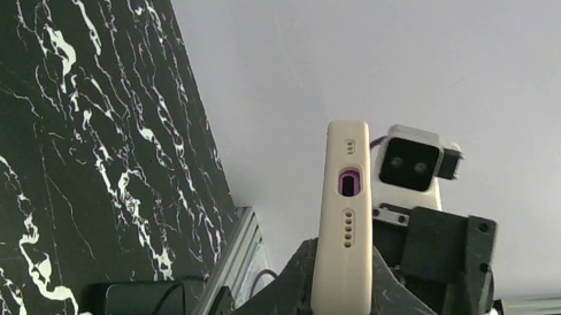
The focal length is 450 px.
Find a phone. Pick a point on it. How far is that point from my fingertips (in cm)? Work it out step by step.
Where the fingertips would meet: pixel (343, 252), depth ≈ 14.9 cm
Phone: pixel (343, 264), depth ≈ 9.8 cm
Ahead = object depth − fingertip depth = 9.8 − 14.9 = -5.1 cm
Right of the fingertips ≈ 0.1 cm
Down from the fingertips ≈ -0.4 cm
Straight-line distance = √(ahead² + right² + down²) = √((-5.1)² + 0.1² + (-0.4)²) = 5.1 cm
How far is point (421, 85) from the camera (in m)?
0.736
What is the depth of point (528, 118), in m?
0.754
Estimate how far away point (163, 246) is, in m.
0.540
